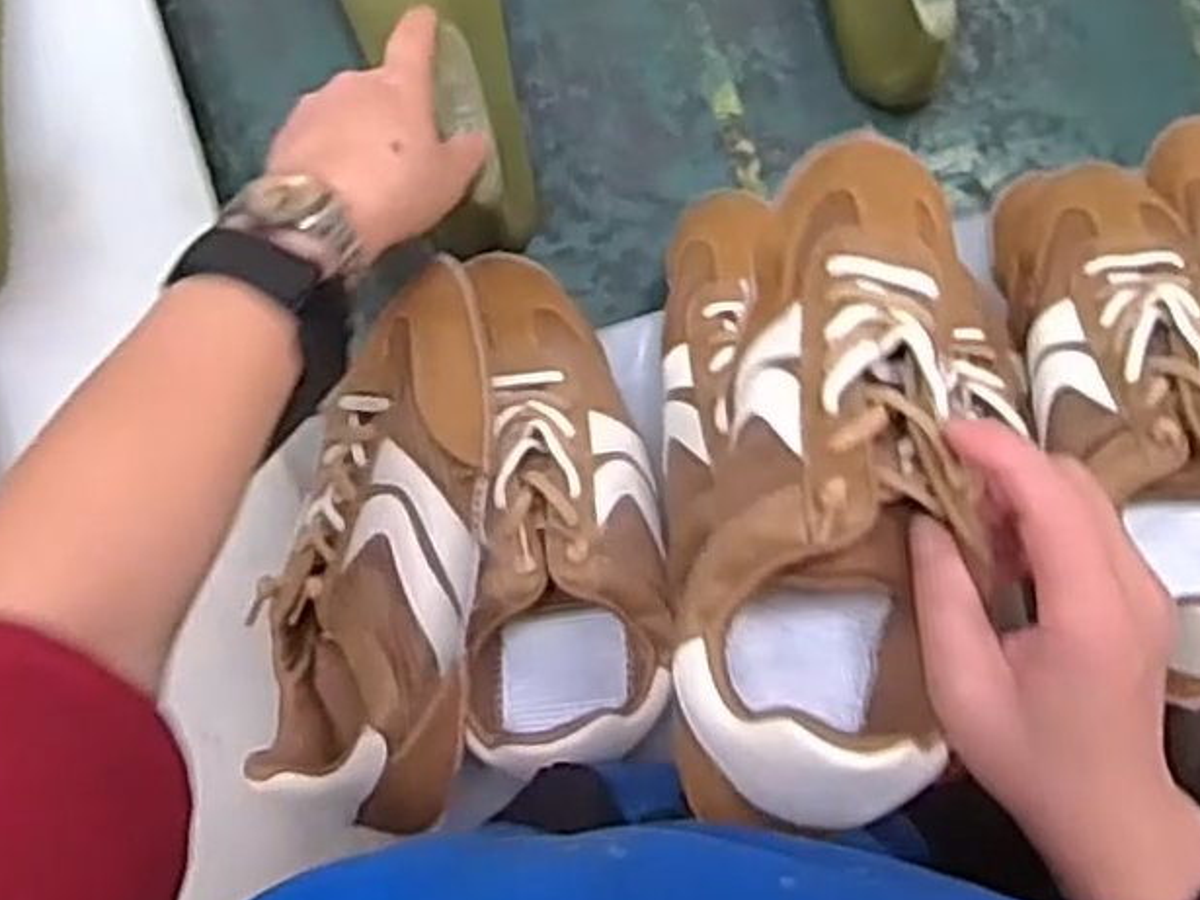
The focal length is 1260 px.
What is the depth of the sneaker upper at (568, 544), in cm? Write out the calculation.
Opposite edges: (531, 259), (531, 776)
Real size ~ 22.6 cm
Size in pixels = 776 - 259 = 517 px
Depth = focal length * real size / size in pixels = 1260 * 22.6 / 517 = 55.1 cm
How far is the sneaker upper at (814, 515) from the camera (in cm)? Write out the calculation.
Opposite edges: (854, 131), (849, 828)
Real size ~ 22.5 cm
Size in pixels = sqrt((854 - 849)**2 + (828 - 131)**2) = 697 px
Depth = focal length * real size / size in pixels = 1260 * 22.5 / 697 = 40.7 cm
